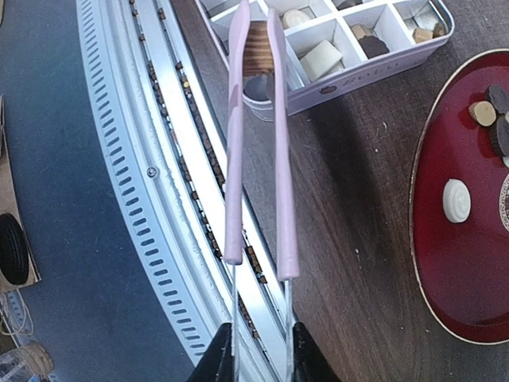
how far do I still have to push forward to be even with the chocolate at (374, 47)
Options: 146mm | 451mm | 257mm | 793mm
146mm
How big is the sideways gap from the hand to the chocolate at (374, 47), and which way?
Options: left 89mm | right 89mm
right 89mm
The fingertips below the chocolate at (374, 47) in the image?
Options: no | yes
yes
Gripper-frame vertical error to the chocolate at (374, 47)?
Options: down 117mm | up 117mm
up 117mm
